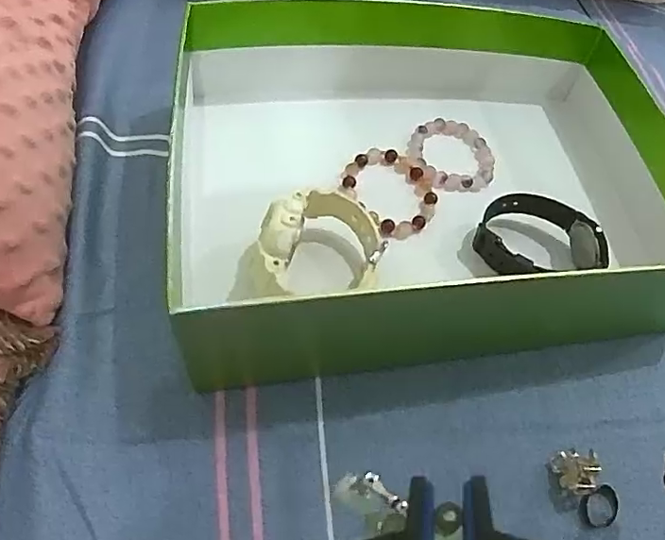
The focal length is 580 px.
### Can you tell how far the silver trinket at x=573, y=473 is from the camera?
24.2 centimeters

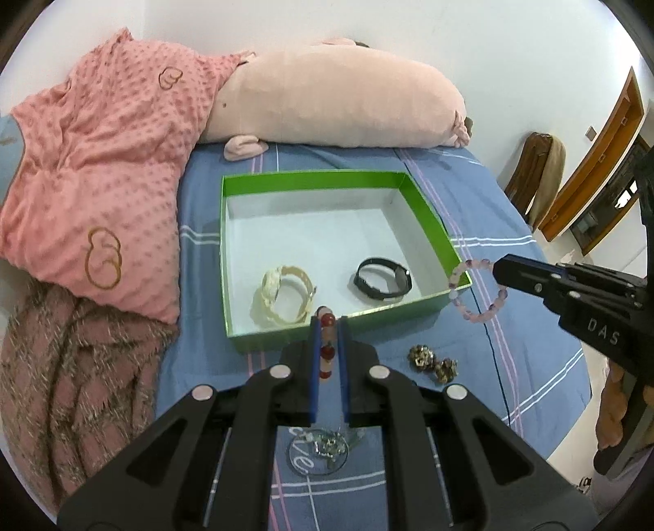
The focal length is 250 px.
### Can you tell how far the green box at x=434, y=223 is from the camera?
32.5 centimeters

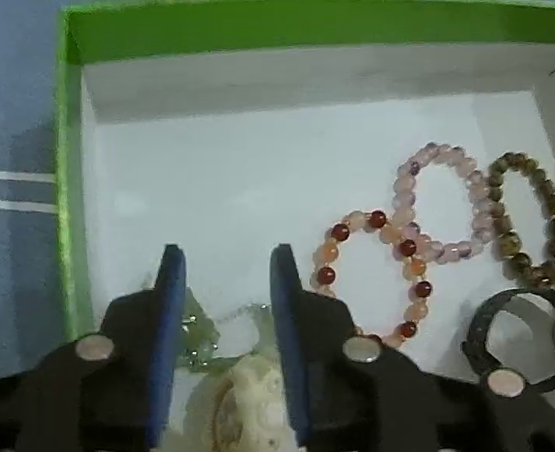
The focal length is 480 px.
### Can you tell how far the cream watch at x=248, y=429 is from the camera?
14.8 centimeters

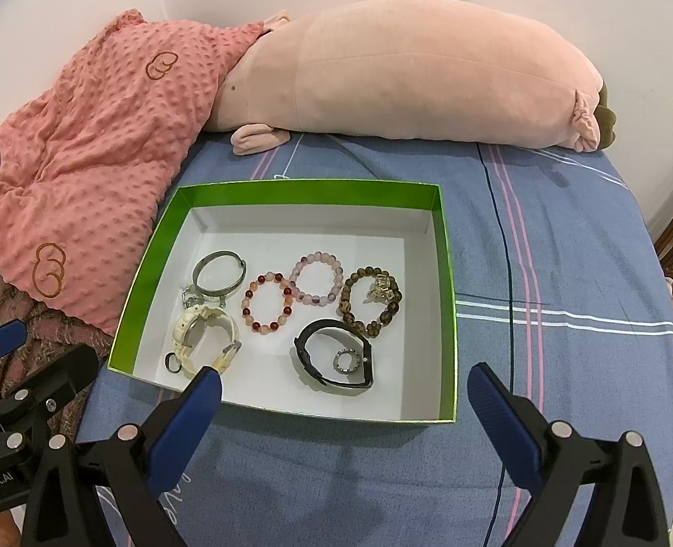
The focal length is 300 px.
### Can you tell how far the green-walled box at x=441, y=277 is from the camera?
23.9 centimeters

